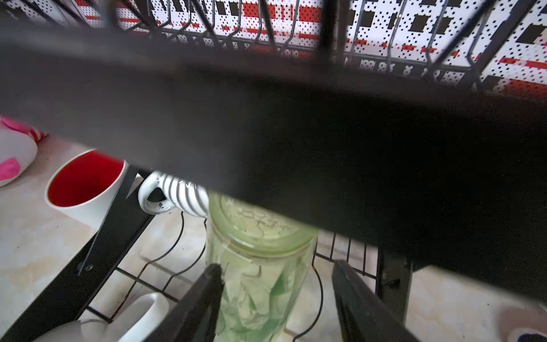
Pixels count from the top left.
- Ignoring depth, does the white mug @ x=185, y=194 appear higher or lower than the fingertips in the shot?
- higher
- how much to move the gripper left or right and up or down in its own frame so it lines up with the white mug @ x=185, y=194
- left: 3.9 inches, then down: 1.1 inches
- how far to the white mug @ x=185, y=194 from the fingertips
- 5.9 inches
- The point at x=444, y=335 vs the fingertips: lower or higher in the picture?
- lower
